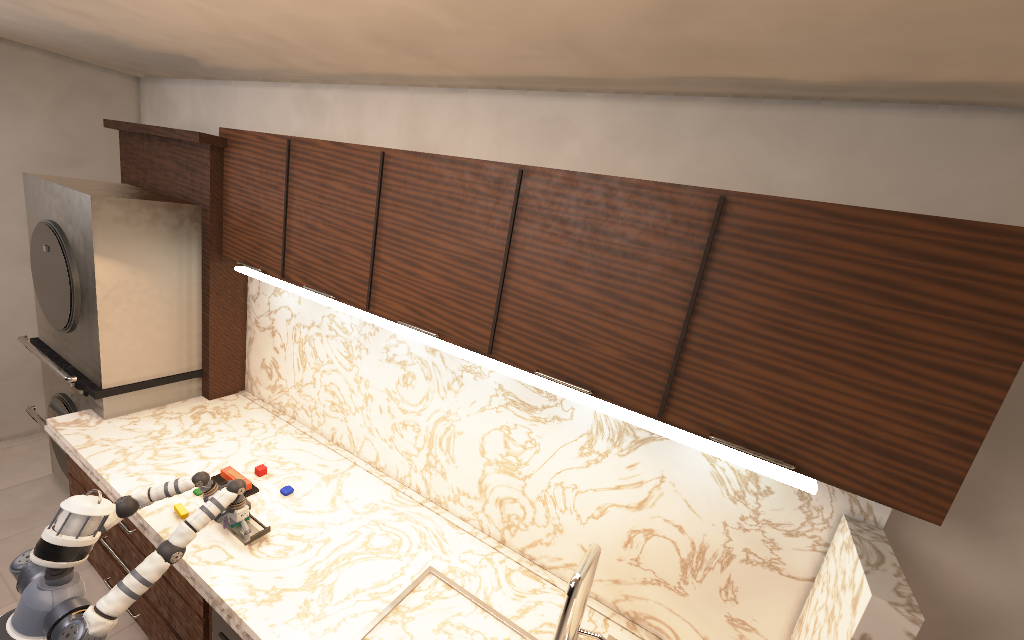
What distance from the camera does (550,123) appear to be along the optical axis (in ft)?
6.365

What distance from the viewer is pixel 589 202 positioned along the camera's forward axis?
159.4 centimetres

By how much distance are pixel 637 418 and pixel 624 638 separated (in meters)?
1.045

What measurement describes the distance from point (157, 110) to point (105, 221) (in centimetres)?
189.4

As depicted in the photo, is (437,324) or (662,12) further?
(437,324)

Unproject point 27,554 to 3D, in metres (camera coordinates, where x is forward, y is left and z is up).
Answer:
(1.559, 1.771, -0.857)

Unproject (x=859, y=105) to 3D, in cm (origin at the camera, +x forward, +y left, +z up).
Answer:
(141.1, -114.9, 70.9)

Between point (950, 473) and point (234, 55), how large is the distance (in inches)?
137.82

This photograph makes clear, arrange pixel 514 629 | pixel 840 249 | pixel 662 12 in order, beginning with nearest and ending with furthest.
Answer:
pixel 662 12, pixel 840 249, pixel 514 629

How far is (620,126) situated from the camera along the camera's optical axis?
1.792 m

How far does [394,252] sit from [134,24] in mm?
1671

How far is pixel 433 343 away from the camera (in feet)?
6.581

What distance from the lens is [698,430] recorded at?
150.7 centimetres

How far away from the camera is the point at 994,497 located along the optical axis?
1.372m

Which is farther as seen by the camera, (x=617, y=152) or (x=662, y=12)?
(x=617, y=152)

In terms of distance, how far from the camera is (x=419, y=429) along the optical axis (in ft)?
7.920

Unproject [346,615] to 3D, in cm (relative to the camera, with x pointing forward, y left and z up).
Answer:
(172.3, 66.8, -119.3)

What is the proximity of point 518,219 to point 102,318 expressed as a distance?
256.8cm

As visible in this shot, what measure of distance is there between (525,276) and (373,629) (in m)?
1.530

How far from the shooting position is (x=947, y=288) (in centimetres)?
114.5

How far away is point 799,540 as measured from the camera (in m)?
1.547

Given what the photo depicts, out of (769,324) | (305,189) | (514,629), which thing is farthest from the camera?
(305,189)

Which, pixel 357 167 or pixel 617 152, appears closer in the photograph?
pixel 617 152
